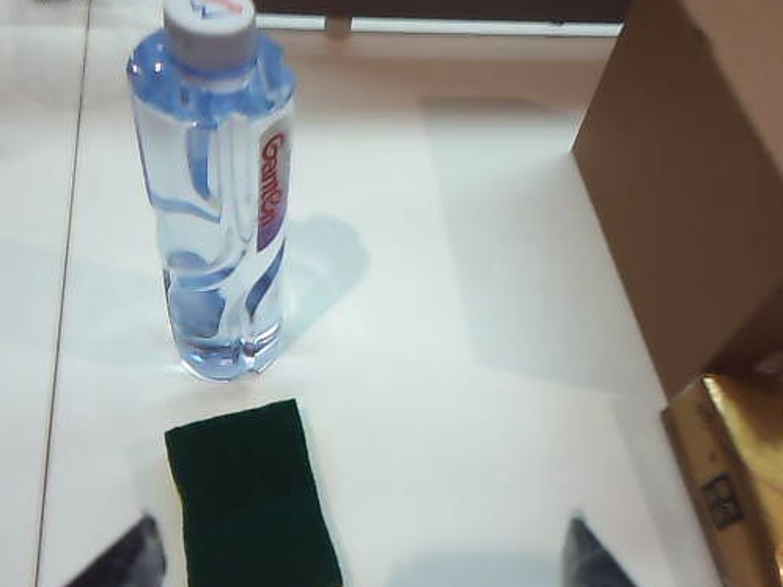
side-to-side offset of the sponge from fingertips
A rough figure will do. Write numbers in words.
Left: seven centimetres.
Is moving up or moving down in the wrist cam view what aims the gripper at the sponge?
Down.
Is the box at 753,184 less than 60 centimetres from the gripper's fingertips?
Yep.
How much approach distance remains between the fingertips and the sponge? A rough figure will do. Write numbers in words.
Seventeen centimetres.
